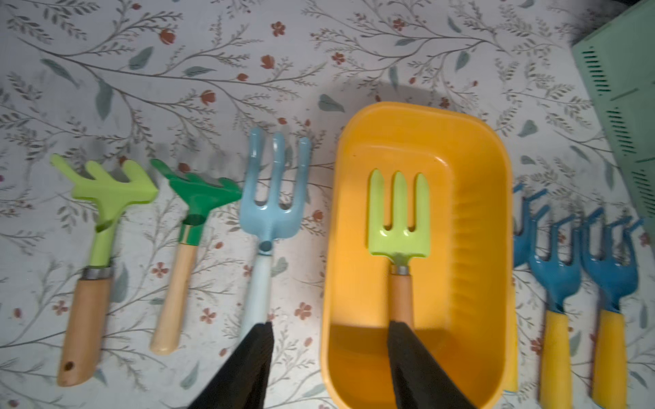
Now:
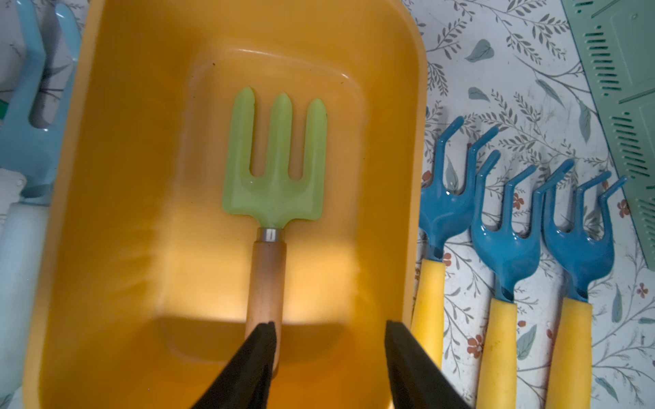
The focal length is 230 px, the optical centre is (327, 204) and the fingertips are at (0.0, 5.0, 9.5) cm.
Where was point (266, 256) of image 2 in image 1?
[403, 285]
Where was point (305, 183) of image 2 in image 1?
[419, 233]
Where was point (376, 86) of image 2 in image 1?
[464, 168]
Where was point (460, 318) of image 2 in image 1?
[524, 325]
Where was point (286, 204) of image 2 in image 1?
[408, 248]
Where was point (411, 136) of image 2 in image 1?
[503, 211]
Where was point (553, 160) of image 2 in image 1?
[586, 205]
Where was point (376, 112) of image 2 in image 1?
[463, 183]
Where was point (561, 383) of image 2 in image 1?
[604, 374]
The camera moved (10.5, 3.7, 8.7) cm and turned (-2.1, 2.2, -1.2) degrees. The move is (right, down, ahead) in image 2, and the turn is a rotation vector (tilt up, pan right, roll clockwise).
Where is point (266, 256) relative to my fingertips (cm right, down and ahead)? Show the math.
In image 1: (403, 285)
Lens distortion: small
Corrected for the turn = (403, 285) rotated by (2.1, -2.2, 1.2) degrees = (391, 276)
Disparity in x = 391 − 266 = 125 px
Pixels from centre = 391 − 327 = 64 px
Depth = (focal length × move right − pixels from centre × move ahead) / disparity = (230 × 10.5 − 64 × 8.7) / 125 = (2415 − 556.8) / 125 = 1858.2 / 125 = 14.9 cm
Right of the camera ≈ -3.9 cm
Down from the camera ≈ 3.2 cm
Offset = (right, down, depth) − fingertips = (-3.9, 3.2, 14.9) − (0.0, 5.0, 9.5) = (-3.9, -1.8, 5.4) cm
Between the fingers? no
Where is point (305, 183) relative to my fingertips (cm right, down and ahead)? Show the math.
In image 1: (419, 233)
Lens distortion: small
Corrected for the turn = (419, 233) rotated by (2.1, -2.2, 1.2) degrees = (408, 226)
Disparity in x = 408 − 305 = 103 px
Pixels from centre = 408 − 327 = 81 px
Depth = (focal length × move right − pixels from centre × move ahead) / disparity = (230 × 10.5 − 81 × 8.7) / 103 = (2415 − 704.7) / 103 = 1710.3 / 103 = 16.6 cm
Right of the camera = (x − centre x) × depth / focal length = (305 − 327) × 16.6 / 230 = -1.6 cm
Down from the camera = (y − centre y) × depth / focal length = (183 − 204) × 16.6 / 230 = -1.5 cm
Offset = (right, down, depth) − fingertips = (-1.6, -1.5, 16.6) − (0.0, 5.0, 9.5) = (-1.6, -6.5, 7.1) cm
Between the fingers? no
